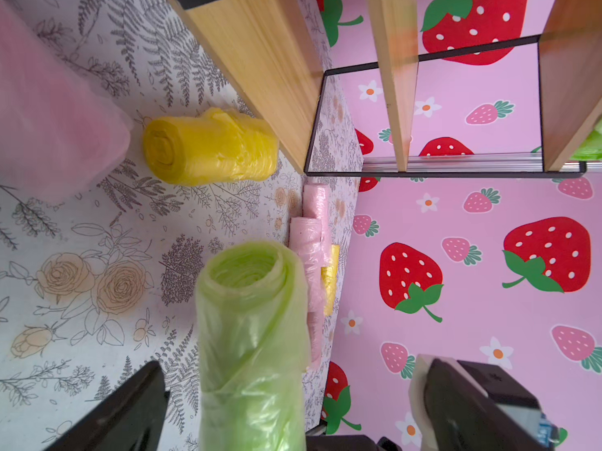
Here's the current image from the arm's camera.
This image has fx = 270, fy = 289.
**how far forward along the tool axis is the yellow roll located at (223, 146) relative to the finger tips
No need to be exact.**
0.18 m

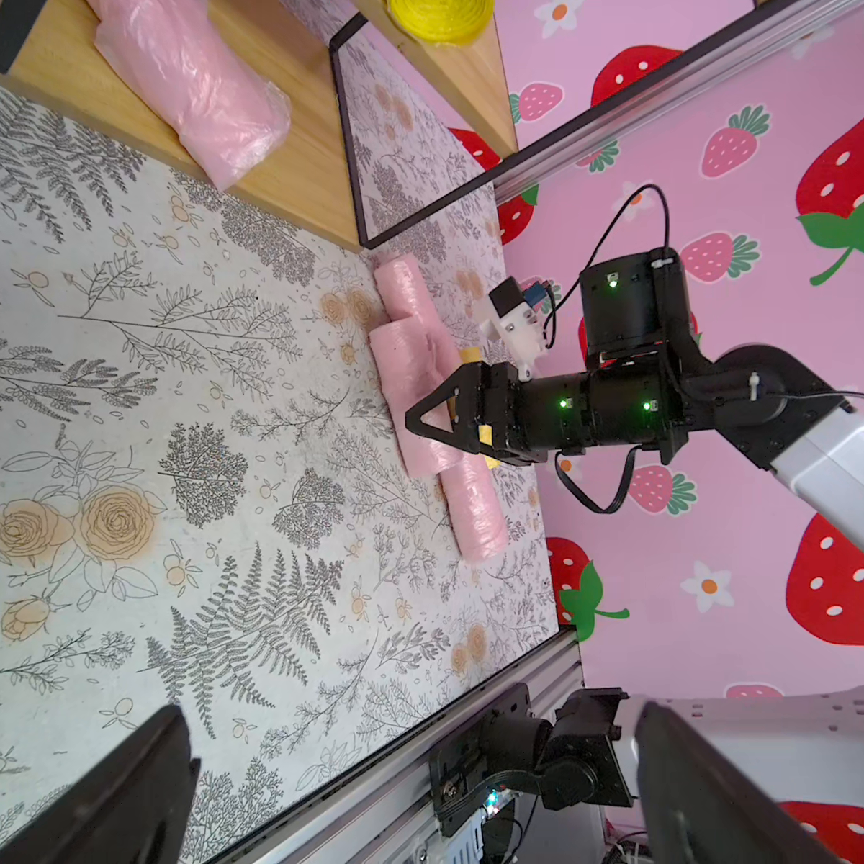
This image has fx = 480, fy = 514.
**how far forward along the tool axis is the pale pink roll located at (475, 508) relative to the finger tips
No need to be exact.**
0.36 m

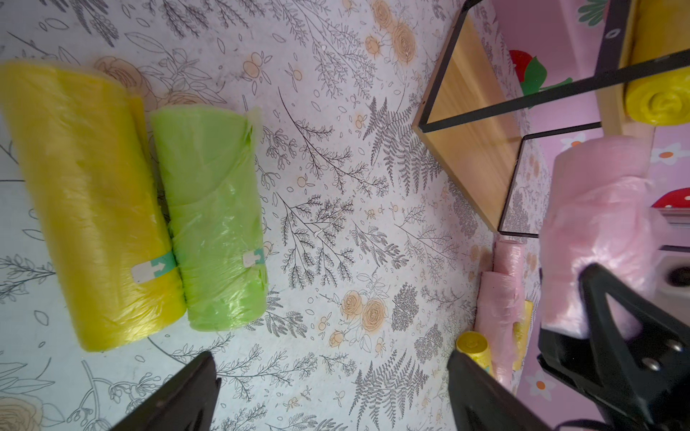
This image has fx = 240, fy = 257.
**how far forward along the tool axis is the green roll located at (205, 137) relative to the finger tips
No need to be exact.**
0.09 m

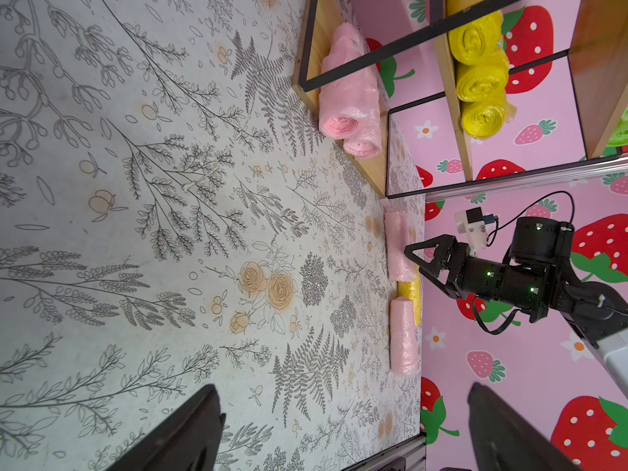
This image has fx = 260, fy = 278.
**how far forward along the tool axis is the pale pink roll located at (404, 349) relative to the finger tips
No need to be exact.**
0.31 m

